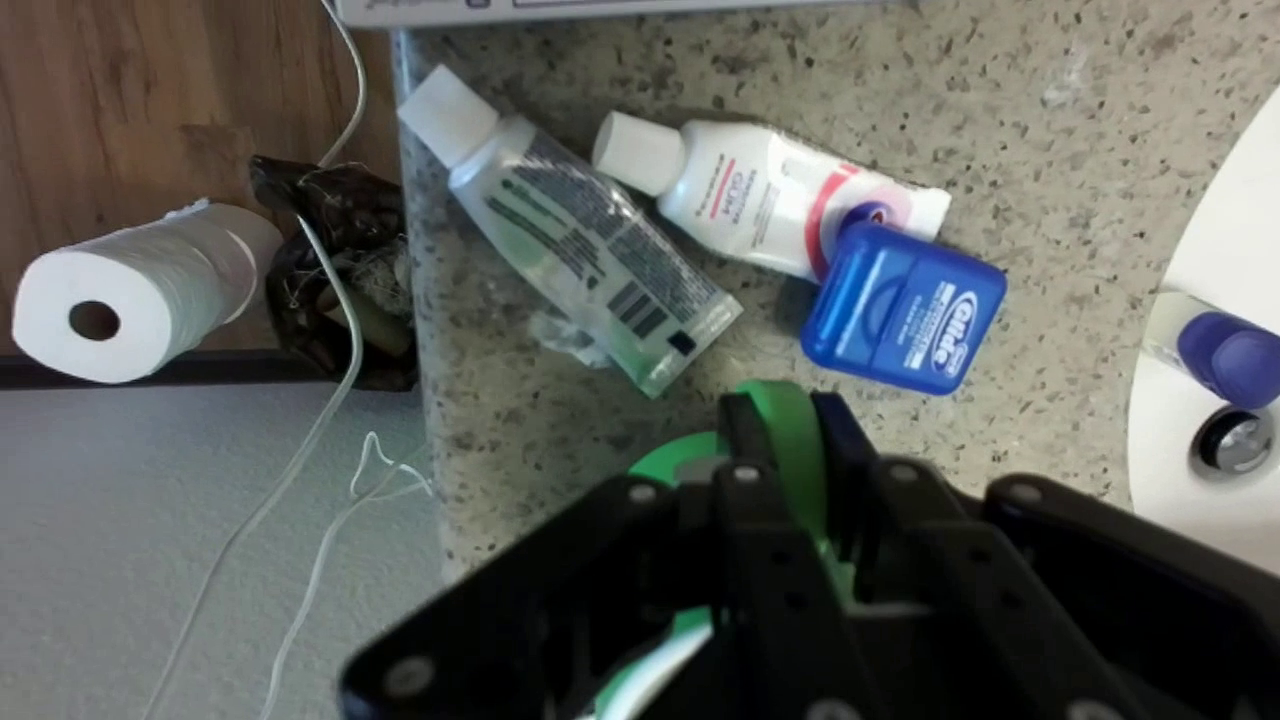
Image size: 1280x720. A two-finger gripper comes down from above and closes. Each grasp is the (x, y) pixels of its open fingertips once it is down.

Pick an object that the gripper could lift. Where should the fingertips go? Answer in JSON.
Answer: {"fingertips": [[846, 399], [935, 198]]}

